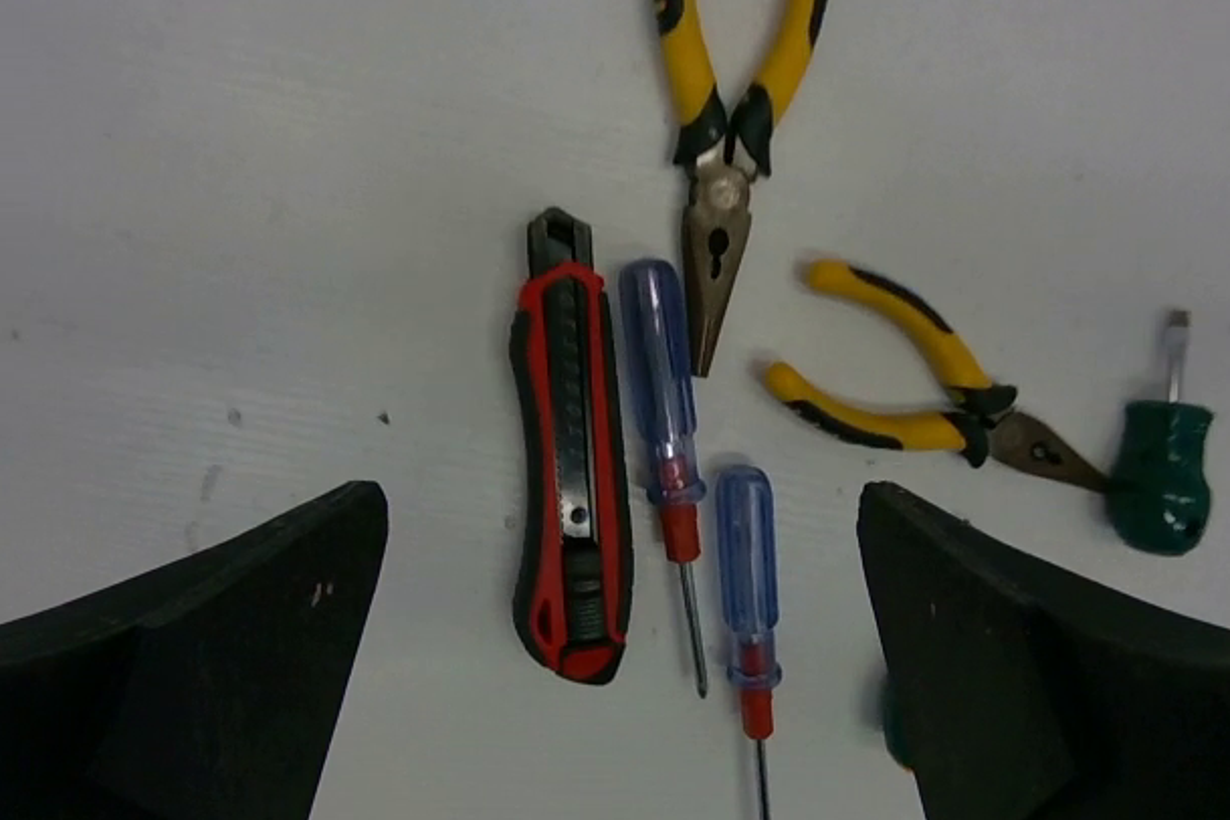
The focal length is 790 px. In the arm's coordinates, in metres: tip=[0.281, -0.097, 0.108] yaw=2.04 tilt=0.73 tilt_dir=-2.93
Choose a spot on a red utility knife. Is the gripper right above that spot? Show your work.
Red utility knife: at (568, 463)
Going straight down, the gripper lands at: (558, 407)
Gap right in the image ≈ 0.003 m
Gap up in the image ≈ -0.017 m
Image right, in the arm's axes = (cos(yaw), sin(yaw)) = (cos(2.04), sin(2.04)) = (-0.452, 0.892)
Image up, in the arm's axes = (-sin(yaw), cos(yaw)) = (-0.892, -0.452)
Move = gap right · image right + gap up · image up = 0.003 · (-0.452, 0.892) + (-0.017) · (-0.892, -0.452) = (0.014, 0.010) m
New position = tip + move = (0.281, -0.097) + (0.014, 0.010) = (0.295, -0.087) m
Length of the move = √(0.014² + 0.010²) = 0.017 m
Lined up (within 0.02 m)? 0.017 < 0.02, so yes
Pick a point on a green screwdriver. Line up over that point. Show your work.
Green screwdriver: at (1164, 483)
Going straight down, the gripper lands at: (558, 407)
Gap right in the image ≈ 0.228 m
Gap up in the image ≈ -0.038 m
Image right, in the arm's axes = (cos(yaw), sin(yaw)) = (cos(2.04), sin(2.04)) = (-0.452, 0.892)
Image up, in the arm's axes = (-sin(yaw), cos(yaw)) = (-0.892, -0.452)
Move = gap right · image right + gap up · image up = 0.228 · (-0.452, 0.892) + (-0.038) · (-0.892, -0.452) = (-0.069, 0.221) m
New position = tip + move = (0.281, -0.097) + (-0.069, 0.221) = (0.212, 0.124) m
Length of the move = √((-0.069)² + 0.221²) = 0.232 m
Lined up to begin with (within 0.02 m)? 0.232 ≥ 0.02, so no
